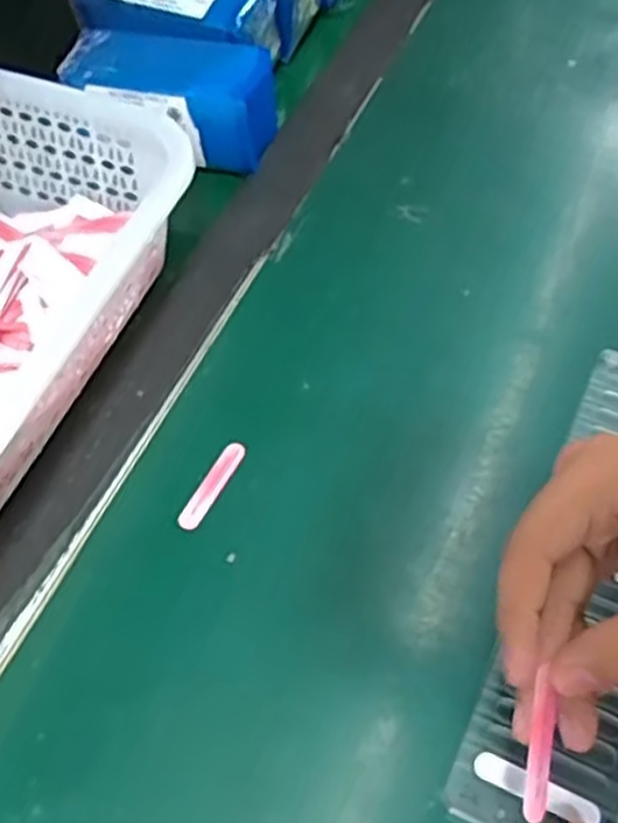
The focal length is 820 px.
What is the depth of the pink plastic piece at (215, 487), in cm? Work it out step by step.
Edge pixels: (240, 443), (182, 530)
Physical span ≈ 5.2 cm
Apparent span = √((240 - 182)² + (530 - 443)²) = 105 px
Depth = focal length × physical span / apparent span = 820 × 5.2 / 105 = 40.6 cm
